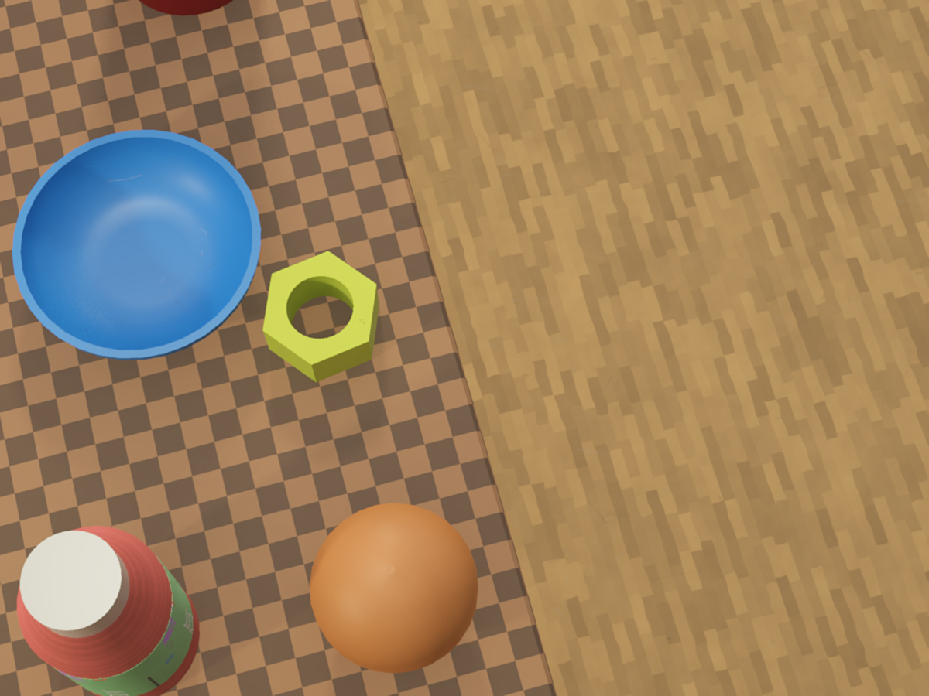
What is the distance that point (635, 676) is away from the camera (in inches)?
48.98

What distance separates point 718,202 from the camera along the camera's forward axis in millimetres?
1373

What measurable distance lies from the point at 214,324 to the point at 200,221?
55mm

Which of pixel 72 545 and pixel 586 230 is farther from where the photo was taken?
pixel 586 230

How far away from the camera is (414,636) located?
0.541 meters

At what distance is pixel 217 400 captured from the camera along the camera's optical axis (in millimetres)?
618

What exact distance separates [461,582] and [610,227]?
2.768 feet

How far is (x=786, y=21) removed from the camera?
1.429 m

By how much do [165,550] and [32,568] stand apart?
102 mm

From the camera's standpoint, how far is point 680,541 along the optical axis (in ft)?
4.193

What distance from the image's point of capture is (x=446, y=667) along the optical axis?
23.03 inches

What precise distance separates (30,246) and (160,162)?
0.058 metres

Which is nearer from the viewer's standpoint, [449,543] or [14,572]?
[449,543]

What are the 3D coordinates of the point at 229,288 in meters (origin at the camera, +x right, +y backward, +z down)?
(-0.087, -0.622, -0.022)

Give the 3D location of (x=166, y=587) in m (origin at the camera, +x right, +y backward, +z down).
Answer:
(-0.094, -0.528, 0.075)

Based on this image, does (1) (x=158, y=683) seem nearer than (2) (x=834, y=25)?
Yes

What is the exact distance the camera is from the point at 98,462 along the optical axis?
61.0 cm
